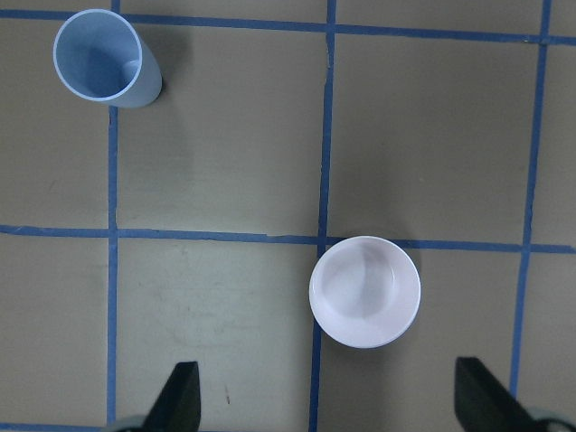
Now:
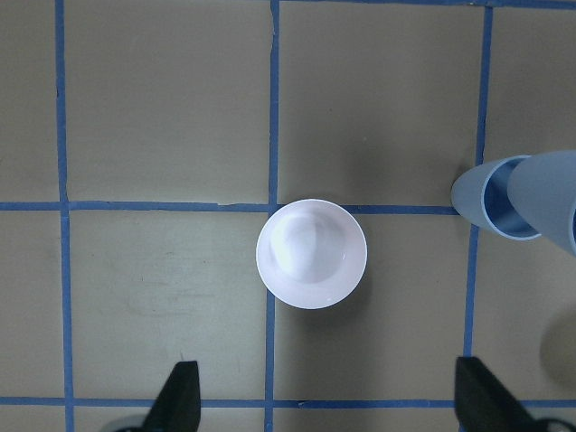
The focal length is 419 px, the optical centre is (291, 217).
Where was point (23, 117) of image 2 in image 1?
[74, 145]
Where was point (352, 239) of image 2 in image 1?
[403, 275]
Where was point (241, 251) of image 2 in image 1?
[289, 283]
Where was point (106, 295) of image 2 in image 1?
[151, 325]
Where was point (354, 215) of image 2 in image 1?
[406, 250]
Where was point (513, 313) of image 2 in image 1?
[560, 351]
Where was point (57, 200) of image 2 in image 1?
[106, 227]
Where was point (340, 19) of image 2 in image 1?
[395, 54]
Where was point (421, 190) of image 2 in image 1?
[472, 226]
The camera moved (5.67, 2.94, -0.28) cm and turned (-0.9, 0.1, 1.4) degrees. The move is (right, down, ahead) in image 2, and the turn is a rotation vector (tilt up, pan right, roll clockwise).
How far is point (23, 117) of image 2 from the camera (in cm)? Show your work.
In image 1: (74, 145)
Lens distortion: small
With the camera's turn undone = (74, 145) rotated by (0.9, -0.1, -1.4) degrees = (71, 143)
Disparity in x = 71 - 23 = 48 px
Pixels from centre = 71 - 291 = -220 px
Depth = (focal length · move right - pixels from centre · move ahead) / disparity = (419 · 5.67 - (-220) · (-0.28)) / 48 = (2375.73 - 61.6) / 48 = 2314.13 / 48 = 48.2 cm
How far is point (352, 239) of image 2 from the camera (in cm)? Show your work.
In image 1: (403, 275)
Lens distortion: small
With the camera's turn undone = (403, 275) rotated by (0.9, -0.1, -1.4) degrees = (403, 266)
Disparity in x = 403 - 352 = 51 px
Pixels from centre = 403 - 291 = 112 px
Depth = (focal length · move right - pixels from centre · move ahead) / disparity = (419 · 5.67 - 112 · (-0.28)) / 51 = (2375.73 - (-31.36)) / 51 = 2407.09 / 51 = 47.2 cm
